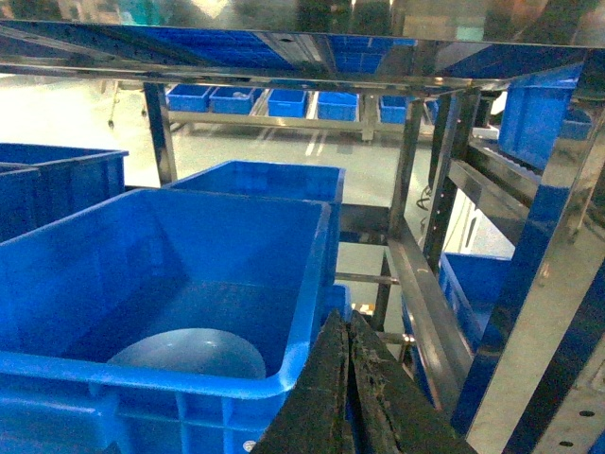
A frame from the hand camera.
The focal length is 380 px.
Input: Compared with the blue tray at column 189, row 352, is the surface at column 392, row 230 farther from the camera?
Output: Yes.
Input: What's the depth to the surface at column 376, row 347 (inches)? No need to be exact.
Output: 3
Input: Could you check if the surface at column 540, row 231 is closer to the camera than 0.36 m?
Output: Yes.
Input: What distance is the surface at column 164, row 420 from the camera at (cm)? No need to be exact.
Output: 22
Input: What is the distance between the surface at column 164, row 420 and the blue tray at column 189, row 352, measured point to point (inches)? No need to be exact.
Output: 11
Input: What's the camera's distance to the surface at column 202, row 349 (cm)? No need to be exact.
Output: 49
